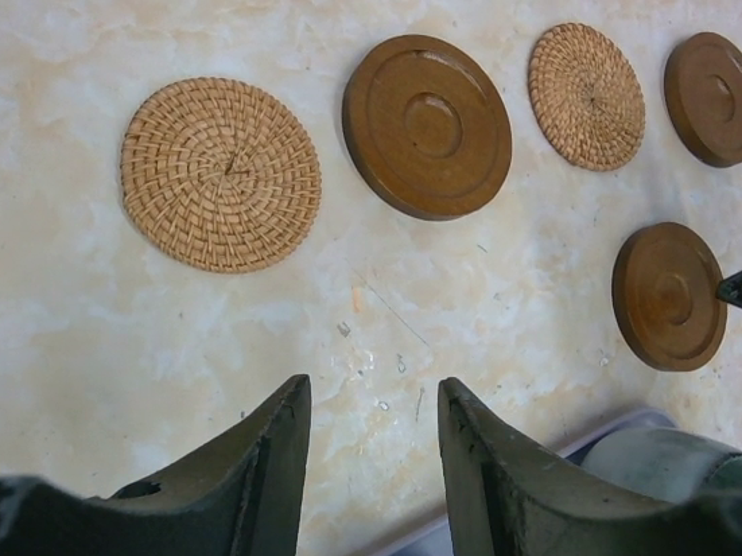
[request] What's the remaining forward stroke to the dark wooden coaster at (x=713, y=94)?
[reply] 33.2 cm
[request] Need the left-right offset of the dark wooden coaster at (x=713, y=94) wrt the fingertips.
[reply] right: 27.1 cm
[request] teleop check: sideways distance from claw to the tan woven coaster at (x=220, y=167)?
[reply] left: 7.7 cm
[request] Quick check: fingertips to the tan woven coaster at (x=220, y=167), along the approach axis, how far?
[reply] 14.2 cm
